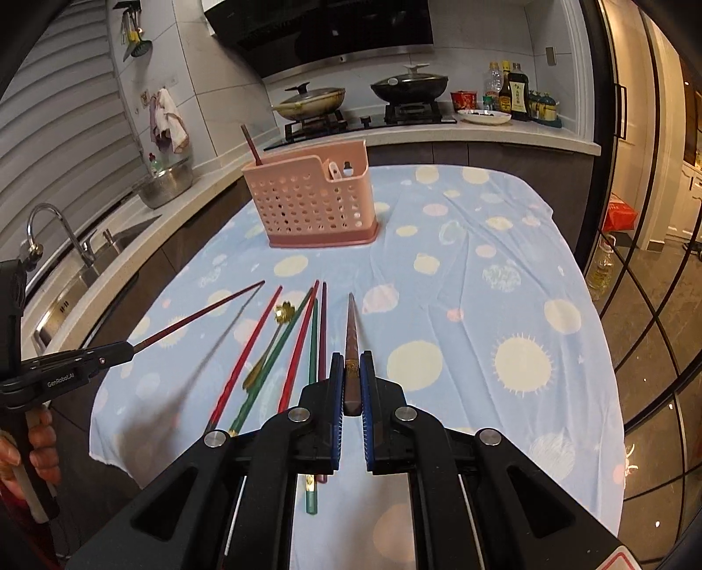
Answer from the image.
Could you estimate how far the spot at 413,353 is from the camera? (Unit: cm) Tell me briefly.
25.0 cm.
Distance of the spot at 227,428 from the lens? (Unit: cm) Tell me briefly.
Roughly 22.1 cm.
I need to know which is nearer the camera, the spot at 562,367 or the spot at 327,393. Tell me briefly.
The closer one is the spot at 327,393.
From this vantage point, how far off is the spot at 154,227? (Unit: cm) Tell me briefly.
It's 58.9 cm away.
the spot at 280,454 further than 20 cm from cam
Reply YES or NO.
NO
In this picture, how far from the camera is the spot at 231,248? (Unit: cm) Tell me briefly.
Looks like 47.7 cm.
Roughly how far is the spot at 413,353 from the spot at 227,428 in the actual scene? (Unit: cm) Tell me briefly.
My estimate is 19.6 cm.
